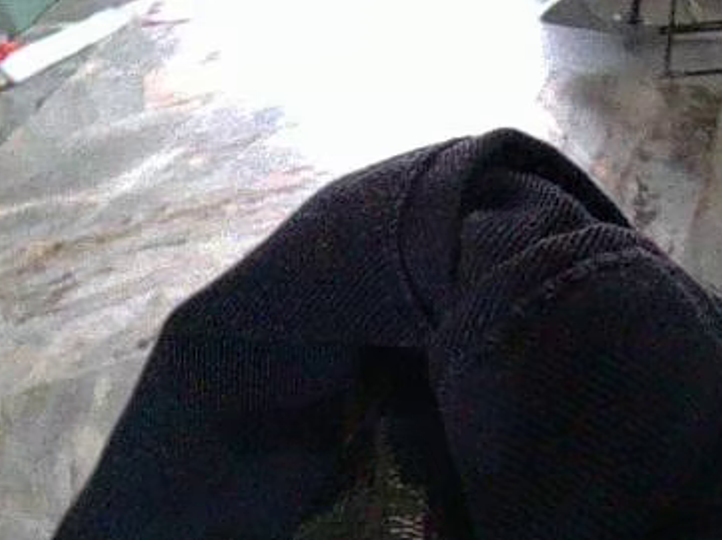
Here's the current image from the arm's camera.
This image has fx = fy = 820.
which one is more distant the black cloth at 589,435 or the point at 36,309 The point at 36,309.
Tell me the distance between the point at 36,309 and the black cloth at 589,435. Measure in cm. 122.9 centimeters.
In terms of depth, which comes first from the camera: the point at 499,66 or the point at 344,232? The point at 344,232.
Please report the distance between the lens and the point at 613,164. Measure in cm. 124.0 centimeters.
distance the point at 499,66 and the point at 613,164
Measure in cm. 34.3 centimeters.
